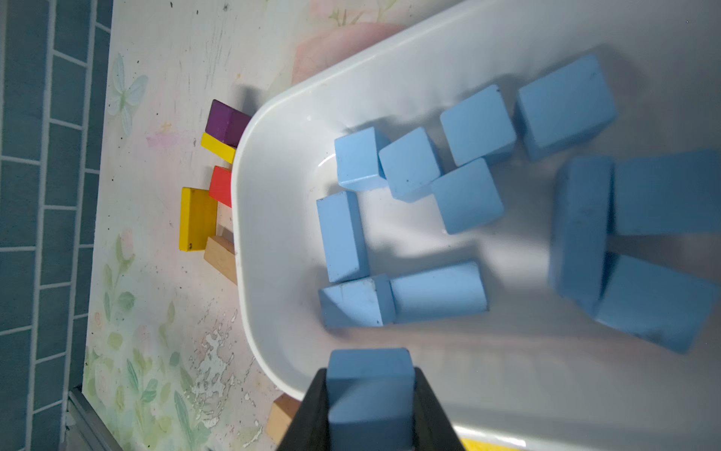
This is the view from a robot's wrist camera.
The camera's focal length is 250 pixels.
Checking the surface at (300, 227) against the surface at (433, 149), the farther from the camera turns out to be the surface at (300, 227).
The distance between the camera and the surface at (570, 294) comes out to 117 mm.
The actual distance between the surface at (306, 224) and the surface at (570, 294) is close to 178 mm.
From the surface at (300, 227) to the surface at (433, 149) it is 120 mm.
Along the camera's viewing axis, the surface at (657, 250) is 123 mm out.
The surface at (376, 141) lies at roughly 160 mm from the camera.
